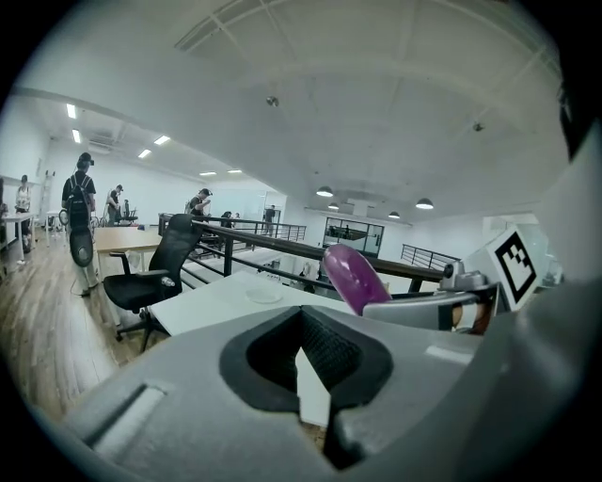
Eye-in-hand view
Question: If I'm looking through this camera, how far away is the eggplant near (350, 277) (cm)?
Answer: 13.8 centimeters

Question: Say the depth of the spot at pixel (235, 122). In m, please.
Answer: 2.124 meters

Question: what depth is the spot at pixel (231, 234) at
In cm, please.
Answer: 108.2 centimeters

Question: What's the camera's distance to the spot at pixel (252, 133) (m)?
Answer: 2.562 meters

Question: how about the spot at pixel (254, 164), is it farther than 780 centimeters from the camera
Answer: no

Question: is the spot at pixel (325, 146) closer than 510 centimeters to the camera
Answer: yes

